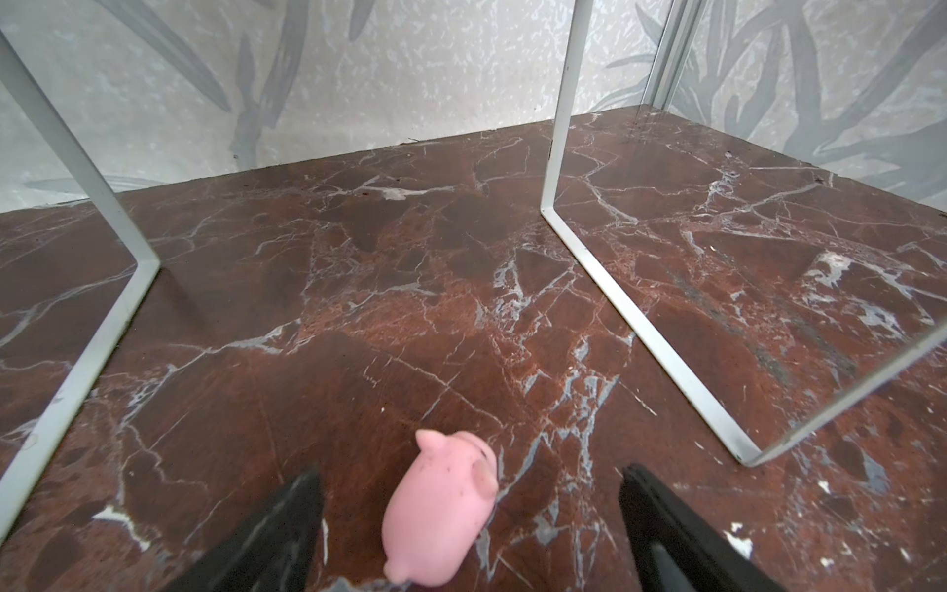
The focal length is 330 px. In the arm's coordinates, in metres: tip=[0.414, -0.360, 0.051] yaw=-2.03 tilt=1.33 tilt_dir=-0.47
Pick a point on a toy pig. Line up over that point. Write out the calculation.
Toy pig: at (442, 502)
Where the gripper would land: (467, 511)
Gap right in the picture ≈ -0.008 m
Gap up in the picture ≈ 0.003 m
Picture right, in the arm's axes = (cos(yaw), sin(yaw)) = (cos(-2.03), sin(-2.03)) = (-0.443, -0.896)
Picture up, in the arm's axes = (-sin(yaw), cos(yaw)) = (0.896, -0.443)
Move = gap right * picture right + gap up * picture up = -0.008 * (-0.443, -0.896) + 0.003 * (0.896, -0.443) = (0.006, 0.006) m
Target = tip + move = (0.414, -0.360) + (0.006, 0.006) = (0.420, -0.354) m
Distance to move = sqrt(0.006^2 + 0.006^2) = 0.008 m
Lined up already (within 0.02 m)? 0.008 < 0.02, so yes
